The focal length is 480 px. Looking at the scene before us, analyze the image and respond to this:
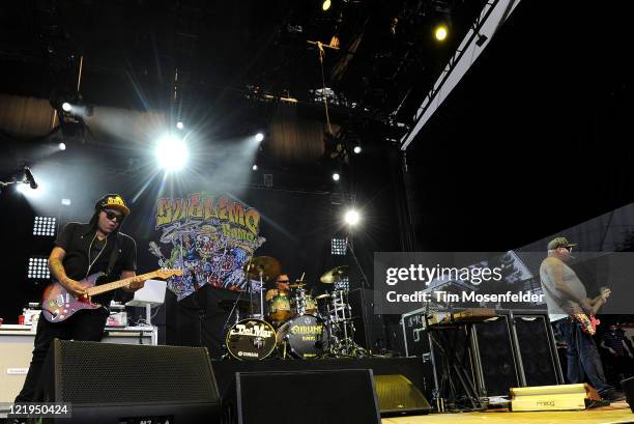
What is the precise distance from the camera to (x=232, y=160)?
10297mm

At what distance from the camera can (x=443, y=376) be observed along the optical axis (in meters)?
4.63

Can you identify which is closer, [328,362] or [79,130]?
[328,362]

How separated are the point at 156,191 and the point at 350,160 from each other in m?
4.26

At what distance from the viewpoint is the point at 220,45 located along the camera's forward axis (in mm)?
9086

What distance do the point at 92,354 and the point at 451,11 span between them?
7586 mm

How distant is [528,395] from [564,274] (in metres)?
1.36

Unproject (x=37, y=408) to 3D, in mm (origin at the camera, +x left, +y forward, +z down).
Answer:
(966, 1645, 681)

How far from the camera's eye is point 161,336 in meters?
7.83

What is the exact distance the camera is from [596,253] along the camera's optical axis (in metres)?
6.58

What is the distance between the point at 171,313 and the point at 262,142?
13.9 ft

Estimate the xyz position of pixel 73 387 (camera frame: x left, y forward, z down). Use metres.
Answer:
(0.87, 1.69, 0.62)

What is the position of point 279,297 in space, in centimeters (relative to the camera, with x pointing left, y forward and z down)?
(53, 661, 118)

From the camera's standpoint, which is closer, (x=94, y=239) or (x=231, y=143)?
(x=94, y=239)

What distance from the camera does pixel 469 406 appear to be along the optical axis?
14.5 ft

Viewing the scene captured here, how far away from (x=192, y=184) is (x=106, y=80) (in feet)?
8.92

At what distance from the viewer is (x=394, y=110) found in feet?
32.3

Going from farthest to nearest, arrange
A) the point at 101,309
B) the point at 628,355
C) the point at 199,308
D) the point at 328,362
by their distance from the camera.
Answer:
the point at 199,308
the point at 628,355
the point at 328,362
the point at 101,309

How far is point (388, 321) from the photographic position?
801 cm

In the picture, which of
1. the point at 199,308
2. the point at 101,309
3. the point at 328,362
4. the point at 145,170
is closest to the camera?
the point at 101,309

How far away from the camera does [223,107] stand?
10055 mm

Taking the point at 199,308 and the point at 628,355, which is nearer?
the point at 628,355

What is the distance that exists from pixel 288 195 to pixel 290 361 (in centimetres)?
660
